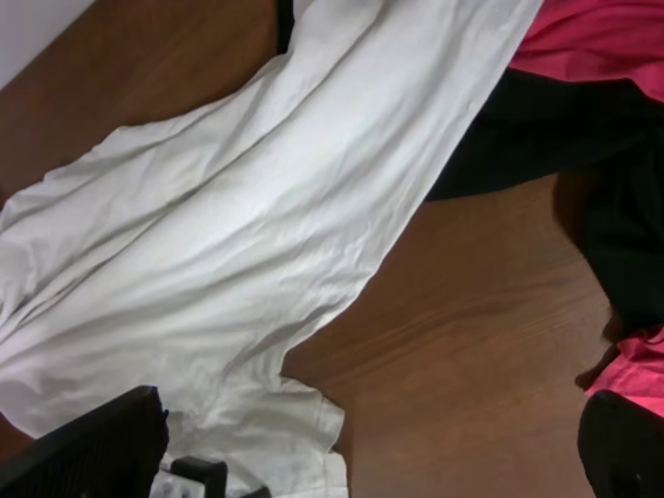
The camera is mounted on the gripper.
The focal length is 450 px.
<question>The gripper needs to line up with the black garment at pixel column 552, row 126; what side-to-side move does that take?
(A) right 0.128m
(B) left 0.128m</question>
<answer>A</answer>
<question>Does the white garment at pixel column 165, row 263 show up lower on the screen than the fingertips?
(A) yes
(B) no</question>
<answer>B</answer>
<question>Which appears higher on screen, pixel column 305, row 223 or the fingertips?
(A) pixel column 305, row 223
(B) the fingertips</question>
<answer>A</answer>
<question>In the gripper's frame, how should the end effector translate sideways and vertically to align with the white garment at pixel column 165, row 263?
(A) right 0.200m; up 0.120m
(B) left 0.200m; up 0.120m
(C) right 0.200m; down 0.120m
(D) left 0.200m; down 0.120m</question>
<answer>D</answer>
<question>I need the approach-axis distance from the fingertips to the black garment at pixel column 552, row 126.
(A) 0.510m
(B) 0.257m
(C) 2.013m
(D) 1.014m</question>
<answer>B</answer>
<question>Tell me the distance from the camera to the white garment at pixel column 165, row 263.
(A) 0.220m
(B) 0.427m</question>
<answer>B</answer>
